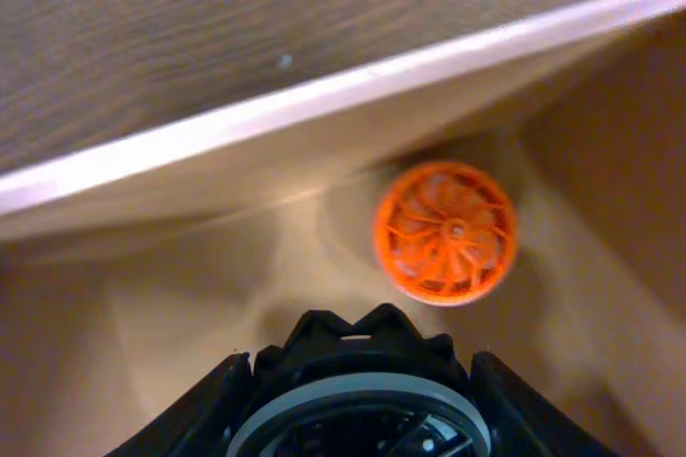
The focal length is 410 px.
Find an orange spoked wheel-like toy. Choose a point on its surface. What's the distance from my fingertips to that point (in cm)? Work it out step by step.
Where the fingertips would meet: at (360, 375), depth ≈ 9.5 cm
Orange spoked wheel-like toy: at (446, 217), depth ≈ 14.6 cm
Ahead = object depth - fingertip depth = 14.6 - 9.5 = 5.1 cm
Right of the fingertips ≈ 3.0 cm
Down from the fingertips ≈ -3.8 cm
Straight-line distance = √(ahead² + right² + down²) = √(5.1² + 3.0² + (-3.8)²) = 7.0 cm
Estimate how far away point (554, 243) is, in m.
0.172
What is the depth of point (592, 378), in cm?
17.1
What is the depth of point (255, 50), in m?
0.172
